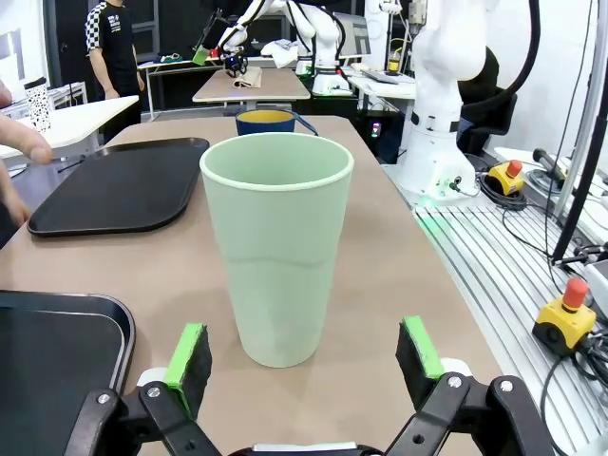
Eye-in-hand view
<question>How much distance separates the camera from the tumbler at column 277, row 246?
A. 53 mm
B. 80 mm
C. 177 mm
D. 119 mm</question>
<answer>C</answer>
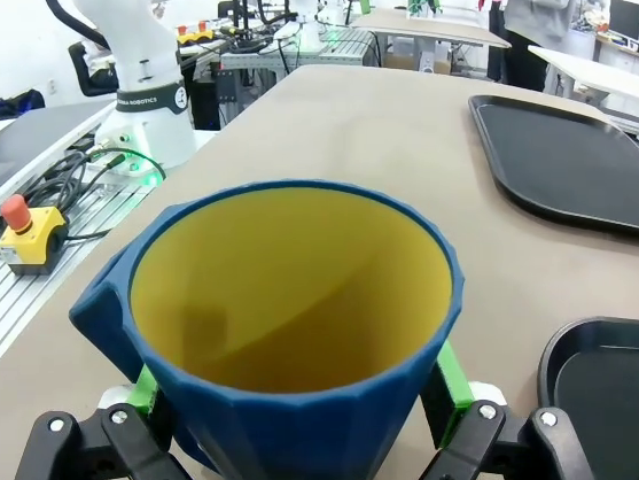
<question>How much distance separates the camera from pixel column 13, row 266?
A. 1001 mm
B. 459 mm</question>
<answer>B</answer>
